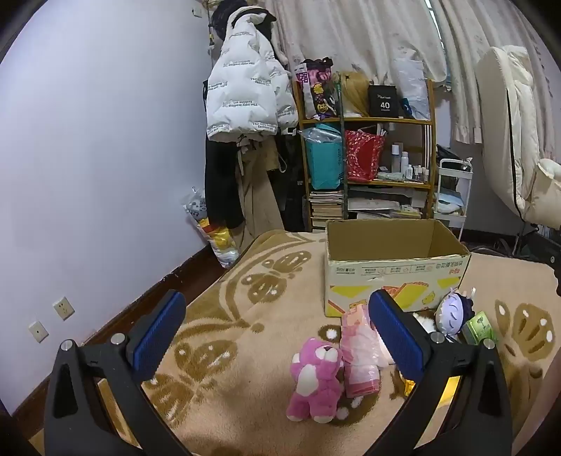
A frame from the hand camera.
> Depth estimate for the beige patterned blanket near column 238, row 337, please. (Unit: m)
I'd estimate 0.320 m.
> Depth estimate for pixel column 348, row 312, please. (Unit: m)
I'd estimate 0.296 m.
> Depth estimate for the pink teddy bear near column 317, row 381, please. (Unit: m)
I'd estimate 0.198 m.
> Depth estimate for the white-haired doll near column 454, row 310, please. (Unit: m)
I'd estimate 0.220 m.
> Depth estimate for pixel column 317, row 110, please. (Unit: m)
I'd estimate 0.944 m.
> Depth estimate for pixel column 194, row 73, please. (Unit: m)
I'd estimate 1.003 m.
